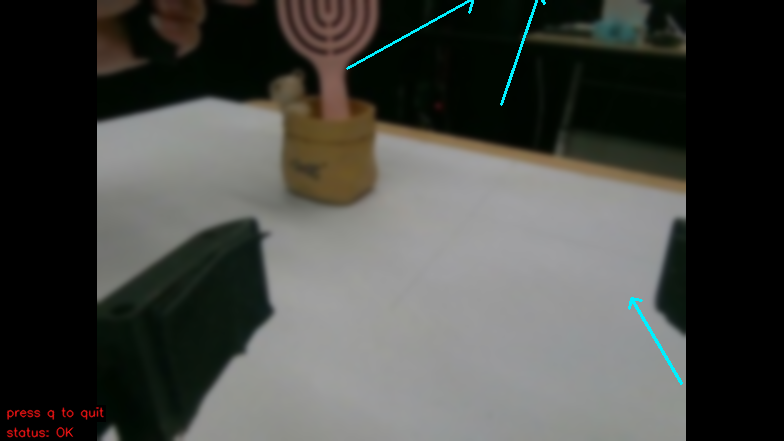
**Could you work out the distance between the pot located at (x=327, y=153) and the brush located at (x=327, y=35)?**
3.4 inches

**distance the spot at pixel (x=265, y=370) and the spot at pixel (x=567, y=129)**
63.6 inches

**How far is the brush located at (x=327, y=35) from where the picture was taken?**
11.7 inches

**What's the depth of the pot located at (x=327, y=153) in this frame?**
12.9 inches

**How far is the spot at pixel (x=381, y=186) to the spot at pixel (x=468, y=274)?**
6.0 inches

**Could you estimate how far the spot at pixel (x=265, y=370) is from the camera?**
8.0 inches

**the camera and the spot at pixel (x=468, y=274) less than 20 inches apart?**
yes

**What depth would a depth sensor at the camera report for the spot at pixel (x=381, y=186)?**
15.2 inches

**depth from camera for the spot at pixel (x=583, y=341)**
8.4 inches

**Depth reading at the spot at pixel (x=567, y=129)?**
61.1 inches

